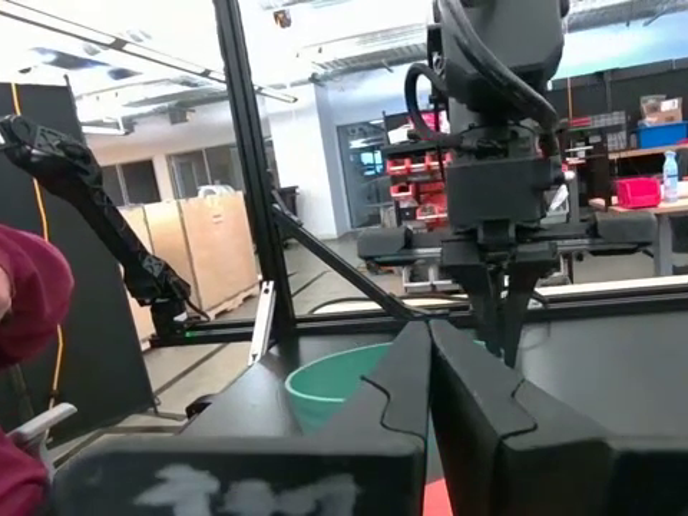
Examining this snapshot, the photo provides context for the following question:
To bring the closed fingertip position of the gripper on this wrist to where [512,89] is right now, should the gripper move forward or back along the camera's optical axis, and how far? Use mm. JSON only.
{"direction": "forward", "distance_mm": 126}

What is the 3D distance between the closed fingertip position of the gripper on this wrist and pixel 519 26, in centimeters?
20.2

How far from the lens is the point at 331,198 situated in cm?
529.5

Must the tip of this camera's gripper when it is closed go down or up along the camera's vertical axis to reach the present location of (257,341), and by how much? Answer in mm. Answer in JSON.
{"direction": "down", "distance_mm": 117}

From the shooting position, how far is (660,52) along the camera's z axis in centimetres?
402.7

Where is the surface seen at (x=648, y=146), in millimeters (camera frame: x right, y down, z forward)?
(2287, -835, 3296)

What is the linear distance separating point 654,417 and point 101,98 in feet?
18.469

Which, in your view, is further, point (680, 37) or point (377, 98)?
point (377, 98)

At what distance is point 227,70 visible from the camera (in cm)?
76.2

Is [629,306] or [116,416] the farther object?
[116,416]

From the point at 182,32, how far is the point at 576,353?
4.686 m

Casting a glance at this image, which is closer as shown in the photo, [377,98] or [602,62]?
[602,62]

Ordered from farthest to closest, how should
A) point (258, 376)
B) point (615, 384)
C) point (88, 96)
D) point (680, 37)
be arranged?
point (88, 96)
point (680, 37)
point (258, 376)
point (615, 384)

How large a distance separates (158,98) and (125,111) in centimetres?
37.1

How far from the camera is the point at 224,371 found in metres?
3.117

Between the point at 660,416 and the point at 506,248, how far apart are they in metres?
0.289

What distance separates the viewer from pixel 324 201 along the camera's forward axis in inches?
208.99

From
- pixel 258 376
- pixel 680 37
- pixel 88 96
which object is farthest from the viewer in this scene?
pixel 88 96

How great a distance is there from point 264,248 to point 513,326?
581 mm

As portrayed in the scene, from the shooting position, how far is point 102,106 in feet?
16.324

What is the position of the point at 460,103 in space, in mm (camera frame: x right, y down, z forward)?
(72, -94, 279)

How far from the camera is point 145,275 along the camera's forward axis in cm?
86.1

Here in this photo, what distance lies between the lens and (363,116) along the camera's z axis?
203.77 inches

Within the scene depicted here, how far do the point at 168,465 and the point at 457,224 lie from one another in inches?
9.70

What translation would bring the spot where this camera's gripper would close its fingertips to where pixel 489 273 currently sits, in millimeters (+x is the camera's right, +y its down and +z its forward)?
(75, -9, 186)

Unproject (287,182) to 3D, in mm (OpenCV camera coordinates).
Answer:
(-630, -855, 5347)

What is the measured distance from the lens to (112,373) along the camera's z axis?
2.533m
